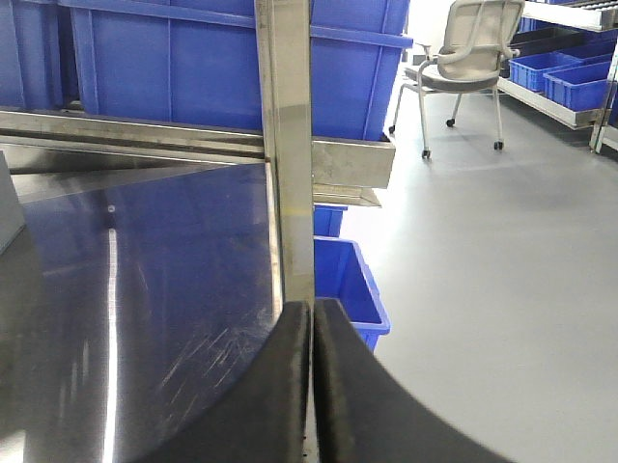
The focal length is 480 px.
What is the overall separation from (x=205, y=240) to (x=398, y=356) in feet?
3.641

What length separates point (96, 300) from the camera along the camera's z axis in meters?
0.375

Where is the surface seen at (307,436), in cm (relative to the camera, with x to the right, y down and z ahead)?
(-0.1, 11.7, 25.4)

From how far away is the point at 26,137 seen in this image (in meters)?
0.644

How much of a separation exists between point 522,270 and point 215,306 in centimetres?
168.3

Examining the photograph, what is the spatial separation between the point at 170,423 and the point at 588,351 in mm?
1490

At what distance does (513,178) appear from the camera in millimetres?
2530

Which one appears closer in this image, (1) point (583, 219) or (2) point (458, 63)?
(1) point (583, 219)

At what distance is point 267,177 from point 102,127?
0.247 meters

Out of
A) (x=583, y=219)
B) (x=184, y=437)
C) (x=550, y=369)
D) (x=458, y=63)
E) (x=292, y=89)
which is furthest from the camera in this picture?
(x=458, y=63)

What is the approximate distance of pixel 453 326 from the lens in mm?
1541

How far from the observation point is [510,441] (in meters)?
1.172

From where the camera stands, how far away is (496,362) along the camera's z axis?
4.599 ft

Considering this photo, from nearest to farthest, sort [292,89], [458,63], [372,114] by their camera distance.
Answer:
[292,89] → [372,114] → [458,63]

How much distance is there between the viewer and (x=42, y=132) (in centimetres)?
65.0

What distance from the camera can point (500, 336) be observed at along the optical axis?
1.494 metres

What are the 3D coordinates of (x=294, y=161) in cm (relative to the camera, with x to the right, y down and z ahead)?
(-1.9, -7.3, 64.7)

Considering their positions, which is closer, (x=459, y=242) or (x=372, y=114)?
(x=372, y=114)

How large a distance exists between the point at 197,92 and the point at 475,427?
105.0 centimetres

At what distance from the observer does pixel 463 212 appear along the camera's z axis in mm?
2213

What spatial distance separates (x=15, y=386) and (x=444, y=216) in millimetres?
2056

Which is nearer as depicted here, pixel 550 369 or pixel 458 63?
pixel 550 369

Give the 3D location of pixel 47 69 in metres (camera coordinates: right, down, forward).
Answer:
(-0.362, -0.202, 0.670)
